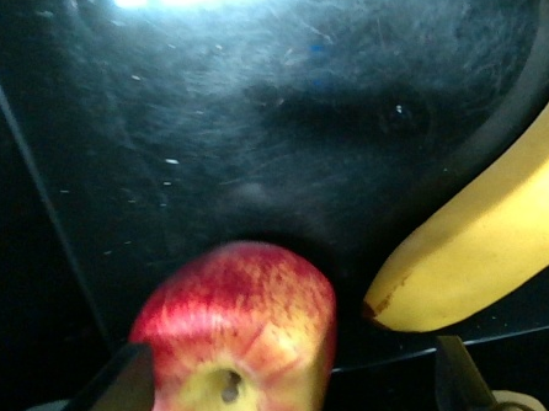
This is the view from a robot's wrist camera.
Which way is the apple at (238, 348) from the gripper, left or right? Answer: left
